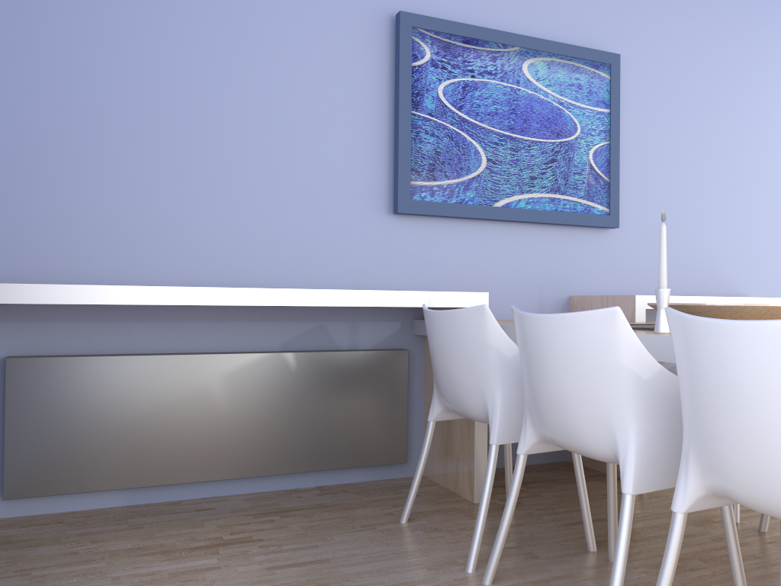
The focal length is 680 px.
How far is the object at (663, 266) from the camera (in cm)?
190.3
